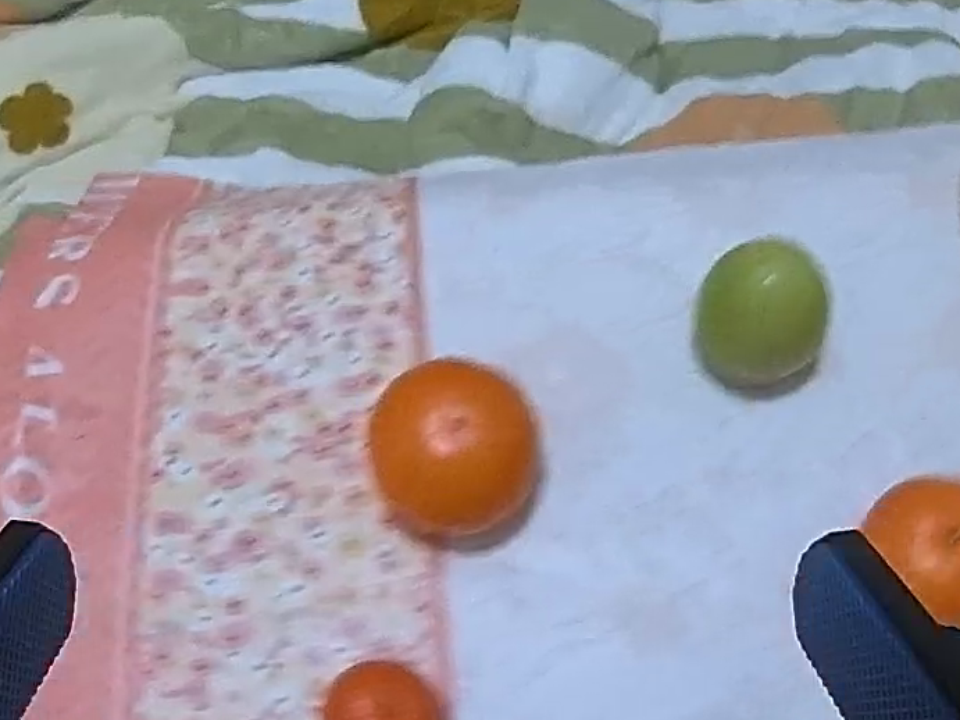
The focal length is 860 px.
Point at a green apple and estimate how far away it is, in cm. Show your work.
Position in the image: (764, 299)
Edge pixels: (762, 238), (762, 387)
Size in pixels = 387 - 238 = 149 px
True size: about 5.5 cm
Depth = focal length * true size / size in pixels = 860 * 5.5 / 149 = 31.7 cm
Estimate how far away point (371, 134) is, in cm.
65.1
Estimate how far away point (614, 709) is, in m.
0.252
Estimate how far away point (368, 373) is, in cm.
33.1
